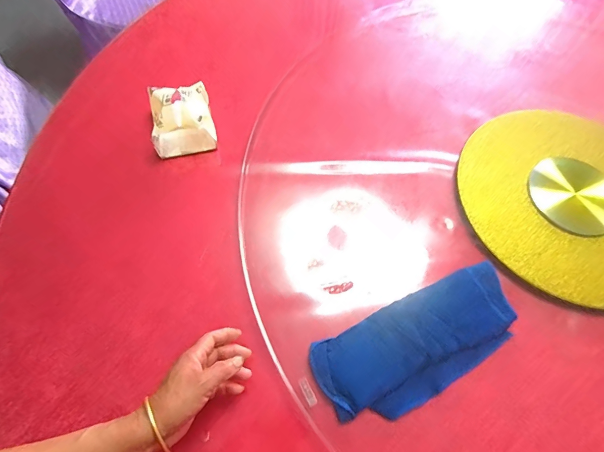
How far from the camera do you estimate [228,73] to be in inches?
28.21

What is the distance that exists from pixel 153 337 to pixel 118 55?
0.552 meters

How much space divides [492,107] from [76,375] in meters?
0.824

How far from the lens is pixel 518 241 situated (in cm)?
56.3

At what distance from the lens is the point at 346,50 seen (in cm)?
75.8

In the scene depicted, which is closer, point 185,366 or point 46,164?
point 185,366

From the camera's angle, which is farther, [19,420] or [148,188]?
[148,188]

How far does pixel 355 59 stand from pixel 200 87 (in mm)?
321

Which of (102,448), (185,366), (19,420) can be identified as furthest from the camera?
(19,420)

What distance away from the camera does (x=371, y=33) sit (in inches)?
30.91

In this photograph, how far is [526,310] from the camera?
1.742 feet

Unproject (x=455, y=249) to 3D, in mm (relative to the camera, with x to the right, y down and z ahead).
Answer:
(242, 37, 575)

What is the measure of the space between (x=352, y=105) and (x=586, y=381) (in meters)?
0.556

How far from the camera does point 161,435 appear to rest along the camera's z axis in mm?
348

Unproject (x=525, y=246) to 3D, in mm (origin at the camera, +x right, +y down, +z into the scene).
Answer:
(344, 31, 560)

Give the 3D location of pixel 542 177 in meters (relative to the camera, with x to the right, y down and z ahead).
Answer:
(0.411, -0.083, 0.625)

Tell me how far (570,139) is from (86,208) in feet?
2.723

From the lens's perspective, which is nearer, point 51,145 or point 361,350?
point 361,350

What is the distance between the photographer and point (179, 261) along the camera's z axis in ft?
1.806

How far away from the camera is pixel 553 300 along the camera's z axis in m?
0.540

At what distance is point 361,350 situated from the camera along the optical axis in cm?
48.1

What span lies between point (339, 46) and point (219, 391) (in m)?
0.682

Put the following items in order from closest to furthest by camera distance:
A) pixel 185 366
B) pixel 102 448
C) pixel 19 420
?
pixel 102 448, pixel 185 366, pixel 19 420
